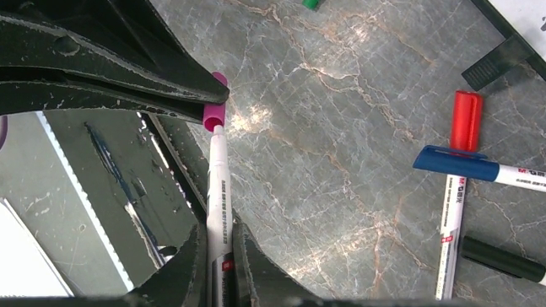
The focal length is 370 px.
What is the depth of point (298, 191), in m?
0.276
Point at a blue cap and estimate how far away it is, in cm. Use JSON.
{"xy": [440, 159], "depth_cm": 20.7}
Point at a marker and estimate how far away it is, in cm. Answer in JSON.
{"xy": [510, 263], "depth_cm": 20.8}
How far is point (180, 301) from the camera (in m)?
0.073
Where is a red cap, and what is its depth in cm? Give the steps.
Location: (467, 100)
Endpoints: (462, 149), (470, 92)
Size in the image = √((470 − 462)² + (149 − 92)²) = 58 px
Real size ≈ 3.2 cm
Depth = focal length × real size ÷ size in the image = 370 × 3.2 ÷ 58 = 20.4 cm
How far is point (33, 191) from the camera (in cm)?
44.1
